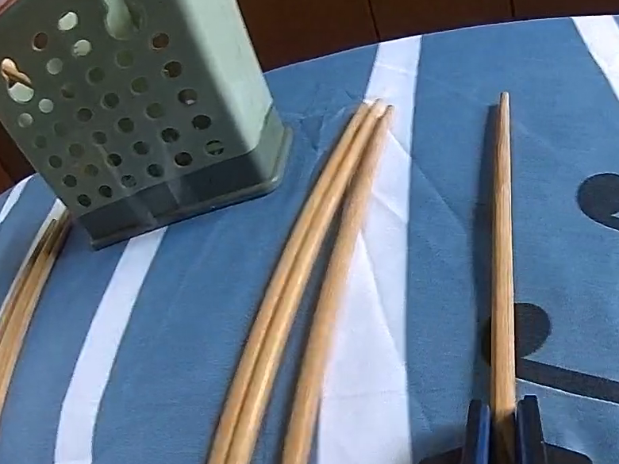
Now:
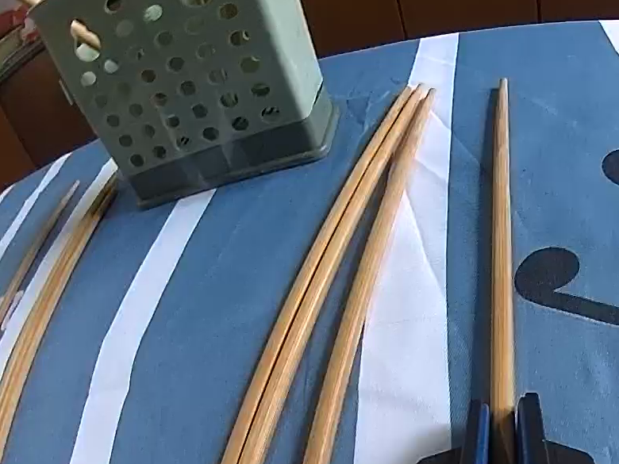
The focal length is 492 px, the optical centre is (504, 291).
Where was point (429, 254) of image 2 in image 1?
[387, 312]
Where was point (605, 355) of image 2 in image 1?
[579, 433]
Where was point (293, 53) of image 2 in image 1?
[233, 79]
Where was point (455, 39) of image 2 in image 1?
[418, 43]
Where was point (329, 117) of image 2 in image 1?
[280, 143]
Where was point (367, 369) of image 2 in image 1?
[325, 449]
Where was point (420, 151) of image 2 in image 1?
[376, 183]
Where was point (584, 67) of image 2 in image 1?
[556, 73]
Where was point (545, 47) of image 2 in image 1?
[513, 51]
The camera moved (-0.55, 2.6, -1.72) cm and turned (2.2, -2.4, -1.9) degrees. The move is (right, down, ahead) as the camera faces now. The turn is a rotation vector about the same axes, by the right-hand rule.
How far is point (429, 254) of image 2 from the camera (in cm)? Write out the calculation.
In image 1: (387, 312)
Lens distortion: small
Without the rotation = (387, 312) rotated by (-2.2, 2.4, 1.9) degrees = (407, 327)
Parallax in y = 327 - 254 = 73 px
Pixels from centre = 327 - 291 = 36 px
Depth = (focal length * move down - pixels from centre * move ahead) / parallax = (492 * 2.6 - 36 * (-1.72)) / 73 = (1279.2 - (-61.92)) / 73 = 1341.12 / 73 = 18.4 cm
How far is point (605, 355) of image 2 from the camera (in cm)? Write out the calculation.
In image 1: (579, 433)
Lens distortion: small
Without the rotation = (579, 433) rotated by (-2.2, 2.4, 1.9) degrees = (596, 458)
Parallax in y = 458 - 355 = 103 px
Pixels from centre = 458 - 291 = 167 px
Depth = (focal length * move down - pixels from centre * move ahead) / parallax = (492 * 2.6 - 167 * (-1.72)) / 103 = (1279.2 - (-287.24)) / 103 = 1566.44 / 103 = 15.2 cm
